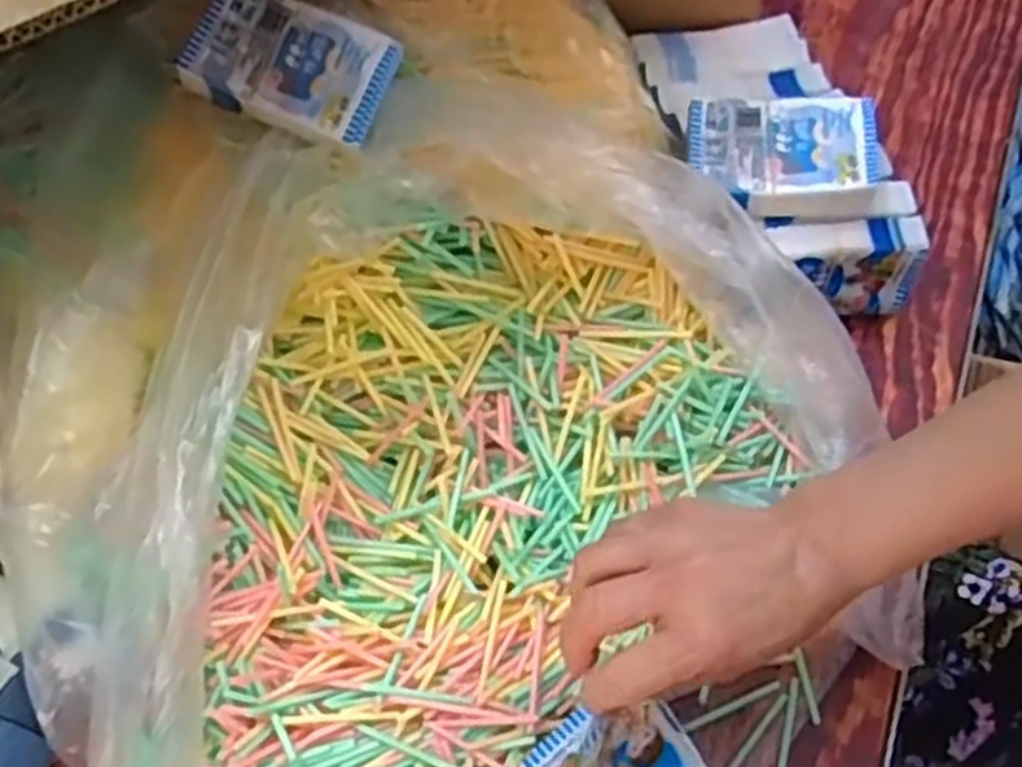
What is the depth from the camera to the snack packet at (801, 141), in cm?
56.2
